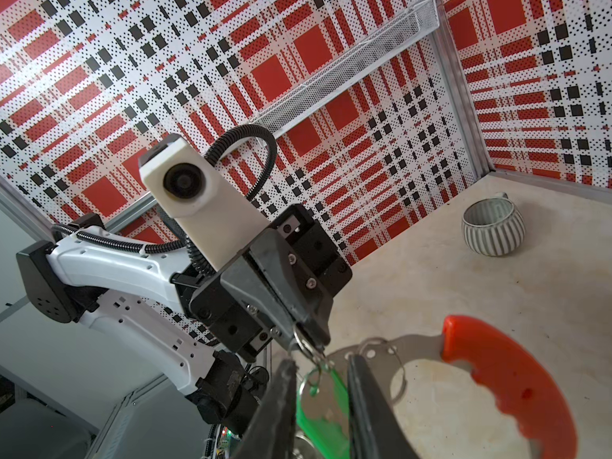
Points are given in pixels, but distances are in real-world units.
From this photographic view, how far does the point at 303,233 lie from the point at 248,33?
577 mm

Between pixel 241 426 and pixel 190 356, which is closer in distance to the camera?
pixel 190 356

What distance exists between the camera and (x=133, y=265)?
337mm

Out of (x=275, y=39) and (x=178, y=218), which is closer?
(x=178, y=218)

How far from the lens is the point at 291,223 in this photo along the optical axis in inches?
8.02

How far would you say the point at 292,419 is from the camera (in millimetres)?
81

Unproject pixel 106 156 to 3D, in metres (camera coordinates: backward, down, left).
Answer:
(-0.634, -0.155, 0.456)

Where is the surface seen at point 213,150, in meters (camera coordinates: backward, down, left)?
(-0.168, -0.046, 0.057)

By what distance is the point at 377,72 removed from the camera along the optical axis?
25.75 inches

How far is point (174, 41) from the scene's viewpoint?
0.580m

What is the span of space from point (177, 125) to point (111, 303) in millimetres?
397

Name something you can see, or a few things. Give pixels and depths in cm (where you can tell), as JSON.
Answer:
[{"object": "key ring", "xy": [404, 382]}, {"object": "green key tag", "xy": [324, 410]}, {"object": "ribbed grey cup", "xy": [492, 233], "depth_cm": 45.8}]

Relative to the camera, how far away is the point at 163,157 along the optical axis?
15.1 cm

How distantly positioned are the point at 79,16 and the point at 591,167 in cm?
105.5

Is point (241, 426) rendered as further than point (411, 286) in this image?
No

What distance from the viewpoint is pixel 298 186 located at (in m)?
0.720

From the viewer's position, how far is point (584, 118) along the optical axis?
463mm

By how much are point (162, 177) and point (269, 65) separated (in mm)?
570
